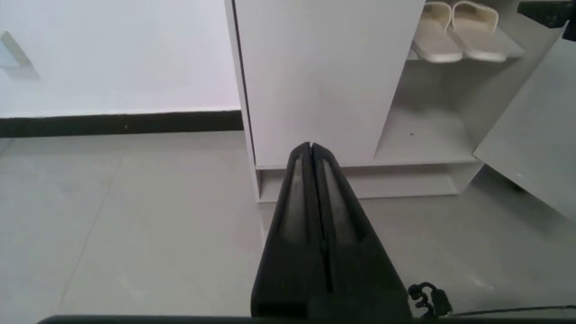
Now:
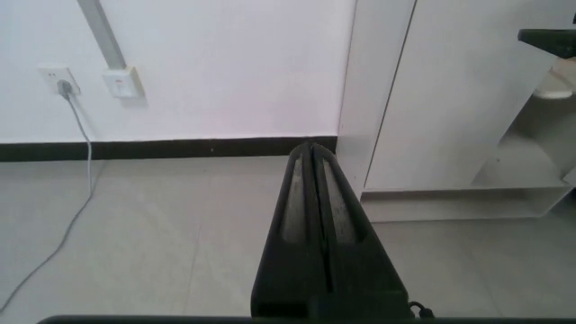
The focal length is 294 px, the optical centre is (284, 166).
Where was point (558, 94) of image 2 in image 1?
[447, 57]
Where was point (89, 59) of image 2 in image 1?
out of view
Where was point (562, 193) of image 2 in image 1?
[477, 168]
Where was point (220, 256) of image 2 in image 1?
[112, 237]
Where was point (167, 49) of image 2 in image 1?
[38, 13]
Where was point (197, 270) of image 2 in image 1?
[86, 251]
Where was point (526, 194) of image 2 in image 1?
[449, 170]
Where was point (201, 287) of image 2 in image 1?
[86, 269]
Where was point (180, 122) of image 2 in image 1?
[81, 96]
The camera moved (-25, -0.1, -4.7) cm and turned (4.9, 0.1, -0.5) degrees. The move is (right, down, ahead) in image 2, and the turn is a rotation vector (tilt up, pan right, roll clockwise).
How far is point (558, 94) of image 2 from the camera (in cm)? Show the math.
Match in image 1: (447, 57)
Lens distortion: too large to triangulate
Estimated depth ~ 54.9 cm
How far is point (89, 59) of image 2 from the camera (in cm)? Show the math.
Match in image 1: out of view, so can't triangulate
Estimated depth ~ 71.1 cm
